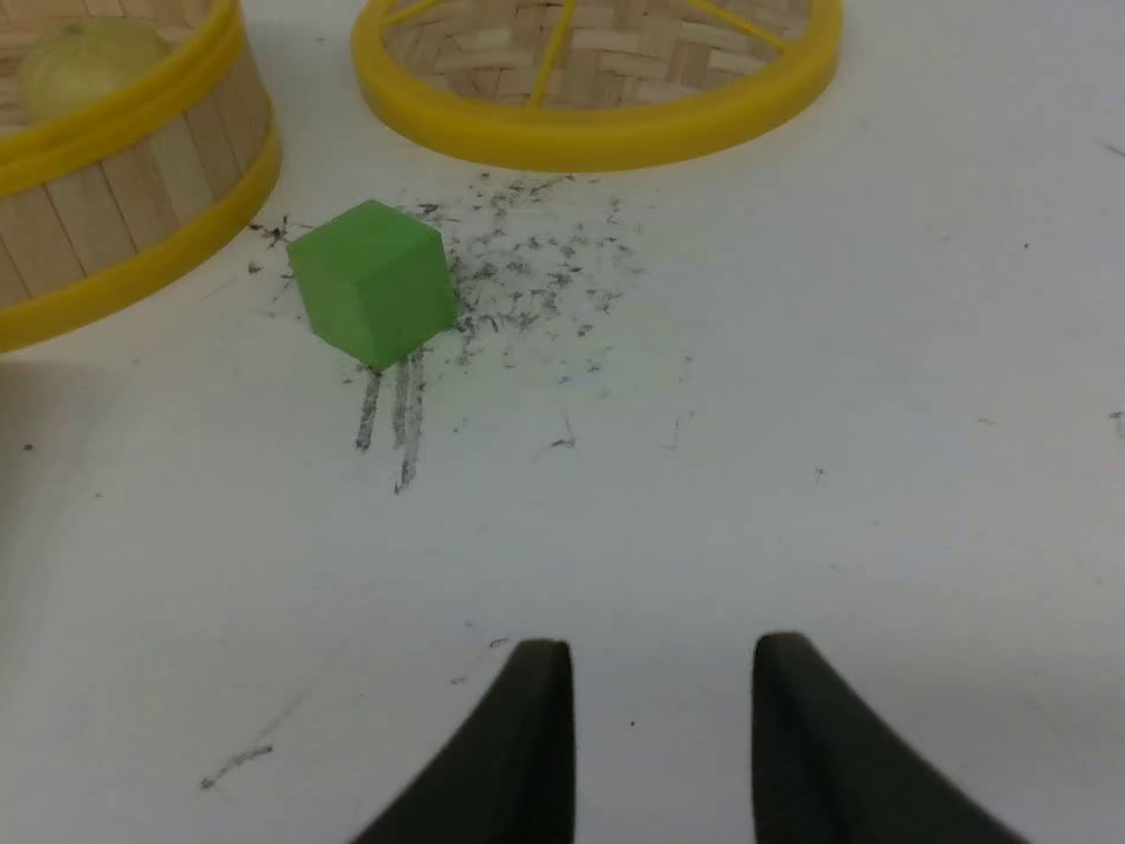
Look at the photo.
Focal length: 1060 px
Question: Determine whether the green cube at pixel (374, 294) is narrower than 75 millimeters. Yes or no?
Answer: yes

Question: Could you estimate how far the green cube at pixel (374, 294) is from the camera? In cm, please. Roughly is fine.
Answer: 31 centimeters

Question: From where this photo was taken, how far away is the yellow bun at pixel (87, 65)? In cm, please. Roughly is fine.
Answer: 38 centimeters

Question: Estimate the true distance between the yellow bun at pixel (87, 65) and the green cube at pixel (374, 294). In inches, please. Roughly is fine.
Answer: 6 inches

